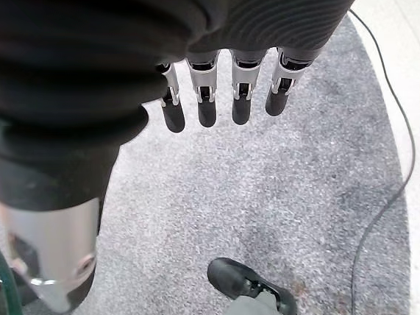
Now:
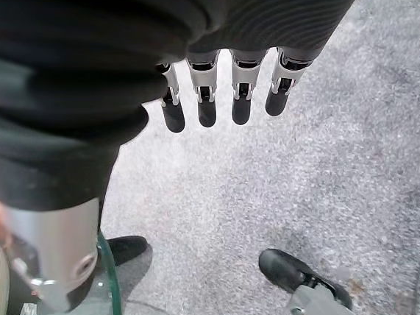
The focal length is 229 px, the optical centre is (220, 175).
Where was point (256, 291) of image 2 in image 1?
[205, 304]
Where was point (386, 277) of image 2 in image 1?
[325, 276]
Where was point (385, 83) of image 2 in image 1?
[320, 94]
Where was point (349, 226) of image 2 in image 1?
[291, 229]
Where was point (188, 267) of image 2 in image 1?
[133, 286]
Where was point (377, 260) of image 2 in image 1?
[317, 261]
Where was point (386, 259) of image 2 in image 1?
[325, 259]
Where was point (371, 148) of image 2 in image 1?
[308, 154]
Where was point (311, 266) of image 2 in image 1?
[258, 271]
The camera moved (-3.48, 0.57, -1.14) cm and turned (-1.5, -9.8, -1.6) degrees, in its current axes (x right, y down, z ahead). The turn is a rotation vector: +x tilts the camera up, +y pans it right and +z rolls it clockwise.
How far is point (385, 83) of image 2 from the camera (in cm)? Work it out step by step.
In image 1: (320, 94)
Lens distortion: small
Without the rotation = (320, 94) rotated by (1.5, 9.8, 1.6) degrees = (375, 82)
Shift in x = 375 - 385 = -10 px
Pixels from centre = 375 - 220 = 155 px
Depth = (focal length * move right - pixels from centre * move ahead) / shift = (229 * (-3.48) - 155 * (-1.14)) / (-10) = (-796.92 - (-176.7)) / (-10) = -620.22 / (-10) = 62.0 cm
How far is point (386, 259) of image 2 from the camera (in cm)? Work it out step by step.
In image 1: (325, 259)
Lens distortion: small
Without the rotation = (325, 259) rotated by (1.5, 9.8, 1.6) degrees = (373, 264)
Shift in x = 373 - 386 = -13 px
Pixels from centre = 373 - 220 = 153 px
Depth = (focal length * move right - pixels from centre * move ahead) / shift = (229 * (-3.48) - 153 * (-1.14)) / (-13) = (-796.92 - (-174.42)) / (-13) = -622.5 / (-13) = 47.9 cm
